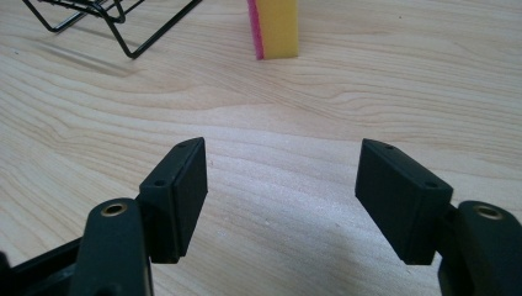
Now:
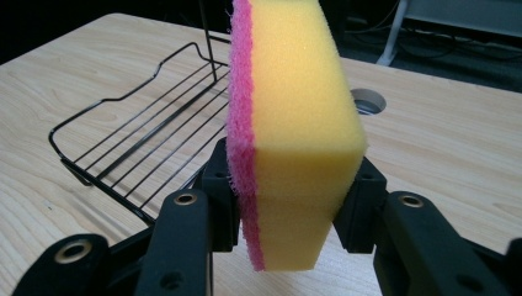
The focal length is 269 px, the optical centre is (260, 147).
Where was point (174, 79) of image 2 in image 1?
out of view
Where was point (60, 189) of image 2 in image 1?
[26, 40]
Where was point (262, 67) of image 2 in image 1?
out of view
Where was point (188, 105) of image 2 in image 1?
out of view
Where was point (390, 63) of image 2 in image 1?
out of view
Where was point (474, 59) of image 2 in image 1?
out of view
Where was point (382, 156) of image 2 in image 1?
out of view
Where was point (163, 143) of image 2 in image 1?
out of view
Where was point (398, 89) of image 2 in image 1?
out of view
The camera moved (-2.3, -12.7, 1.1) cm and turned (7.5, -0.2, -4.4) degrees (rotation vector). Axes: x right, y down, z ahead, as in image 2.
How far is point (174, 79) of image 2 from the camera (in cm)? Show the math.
Same point in image 1: out of view, so can't triangulate
Depth by eye ≈ 37.6 cm
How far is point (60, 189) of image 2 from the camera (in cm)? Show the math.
Same point in image 1: (26, 40)
Lens distortion: small
With the camera's turn undone = (26, 40) rotated by (-7.5, 0.2, 4.4) degrees = (45, 63)
Parallax in y = 63 − 189 = -126 px
Pixels from centre = 63 − 147 = -84 px
Depth = (focal length × move down − pixels from centre × move ahead) / parallax = (269 × (-12.7) − (-84) × 1.1) / (-126) = (-3416.3 − (-92.4)) / (-126) = -3323.9 / (-126) = 26.4 cm
